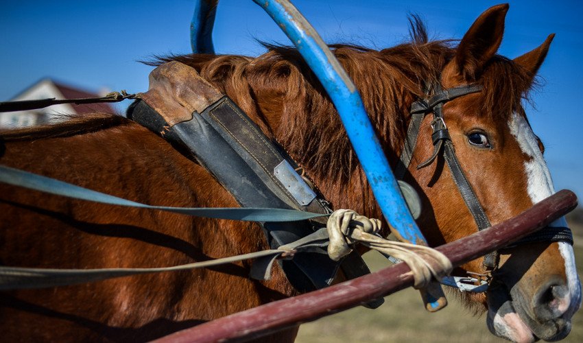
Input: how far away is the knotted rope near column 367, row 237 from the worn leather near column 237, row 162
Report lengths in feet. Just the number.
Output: 0.9
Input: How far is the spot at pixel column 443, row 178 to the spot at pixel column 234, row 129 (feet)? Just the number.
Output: 1.6
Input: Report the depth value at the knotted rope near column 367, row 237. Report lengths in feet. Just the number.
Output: 4.0
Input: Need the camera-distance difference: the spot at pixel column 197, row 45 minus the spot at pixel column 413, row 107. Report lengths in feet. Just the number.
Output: 0.8
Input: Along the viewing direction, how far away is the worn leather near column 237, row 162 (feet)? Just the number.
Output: 4.1
